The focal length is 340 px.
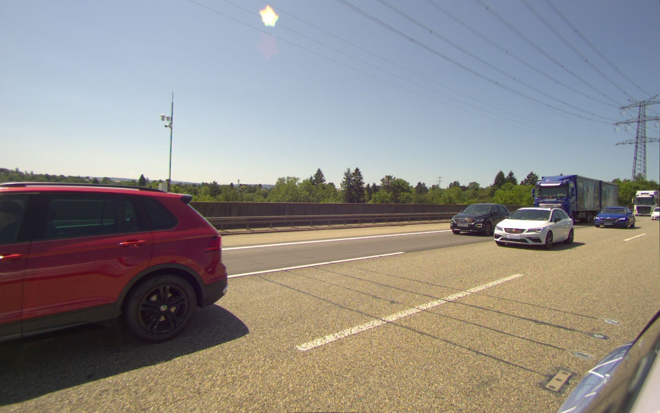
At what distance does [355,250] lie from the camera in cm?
1078

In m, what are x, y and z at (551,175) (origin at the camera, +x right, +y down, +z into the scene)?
(18.87, -2.18, 28.46)

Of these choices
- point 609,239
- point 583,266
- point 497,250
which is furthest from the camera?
point 609,239

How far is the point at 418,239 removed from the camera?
46.8 ft

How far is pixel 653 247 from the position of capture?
1209 cm

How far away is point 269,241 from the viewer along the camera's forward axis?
12920mm

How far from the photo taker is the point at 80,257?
317 centimetres

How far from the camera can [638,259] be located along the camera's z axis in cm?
942

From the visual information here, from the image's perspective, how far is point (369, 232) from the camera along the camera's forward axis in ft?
56.8

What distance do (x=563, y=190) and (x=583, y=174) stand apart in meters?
2.18

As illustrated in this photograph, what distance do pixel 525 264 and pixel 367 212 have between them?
15.5 meters

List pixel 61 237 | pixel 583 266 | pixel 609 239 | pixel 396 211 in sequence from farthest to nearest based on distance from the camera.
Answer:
pixel 396 211, pixel 609 239, pixel 583 266, pixel 61 237

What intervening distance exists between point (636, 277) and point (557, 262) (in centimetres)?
179

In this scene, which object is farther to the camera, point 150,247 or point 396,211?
point 396,211

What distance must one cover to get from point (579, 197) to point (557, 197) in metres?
2.37

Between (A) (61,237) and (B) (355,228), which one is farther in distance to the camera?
(B) (355,228)

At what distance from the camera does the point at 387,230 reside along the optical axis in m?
18.8

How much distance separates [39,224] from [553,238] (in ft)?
45.1

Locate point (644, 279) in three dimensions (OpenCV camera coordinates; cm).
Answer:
(639, 147, 683)

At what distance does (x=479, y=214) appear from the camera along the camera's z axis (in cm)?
1653

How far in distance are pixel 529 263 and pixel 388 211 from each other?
16.5 m

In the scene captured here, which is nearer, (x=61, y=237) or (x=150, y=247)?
(x=61, y=237)

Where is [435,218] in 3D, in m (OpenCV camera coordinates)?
(9.25, 1.30, 28.87)
